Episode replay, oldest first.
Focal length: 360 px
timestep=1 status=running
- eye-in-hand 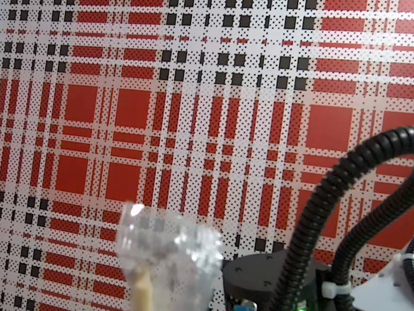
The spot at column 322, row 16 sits 698 mm from the camera.
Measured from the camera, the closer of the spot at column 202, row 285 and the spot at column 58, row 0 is the spot at column 202, row 285.
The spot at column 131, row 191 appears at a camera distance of 698 mm.
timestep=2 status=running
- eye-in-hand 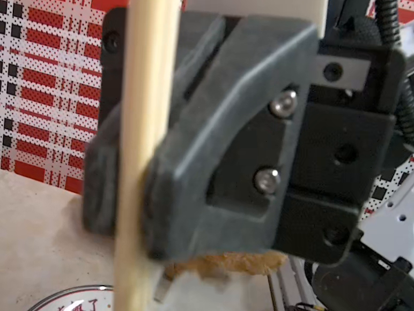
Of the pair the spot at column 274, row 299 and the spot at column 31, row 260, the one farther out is the spot at column 274, row 299.
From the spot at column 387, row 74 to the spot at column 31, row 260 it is 428 mm.
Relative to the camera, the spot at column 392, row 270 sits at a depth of 351 mm.
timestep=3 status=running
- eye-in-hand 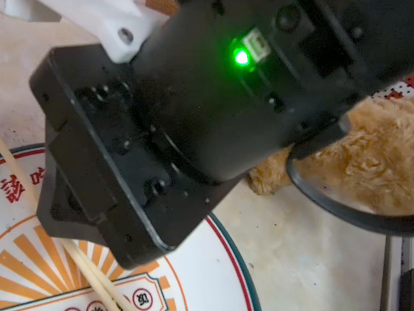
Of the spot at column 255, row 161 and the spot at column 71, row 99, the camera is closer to the spot at column 71, row 99.
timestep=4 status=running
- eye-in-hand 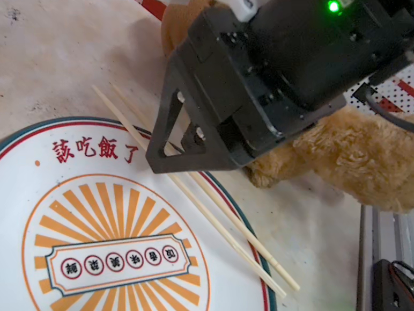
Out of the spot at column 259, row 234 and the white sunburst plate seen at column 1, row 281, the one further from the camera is the spot at column 259, row 234.
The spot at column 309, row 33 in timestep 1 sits 698 mm from the camera.
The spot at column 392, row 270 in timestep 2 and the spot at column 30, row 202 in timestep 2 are 479 mm apart.
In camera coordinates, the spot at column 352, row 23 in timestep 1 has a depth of 693 mm.
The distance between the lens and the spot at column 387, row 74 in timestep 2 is 122 mm.
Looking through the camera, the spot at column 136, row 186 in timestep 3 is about 104 mm away.
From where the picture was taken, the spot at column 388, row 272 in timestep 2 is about 352 mm away.
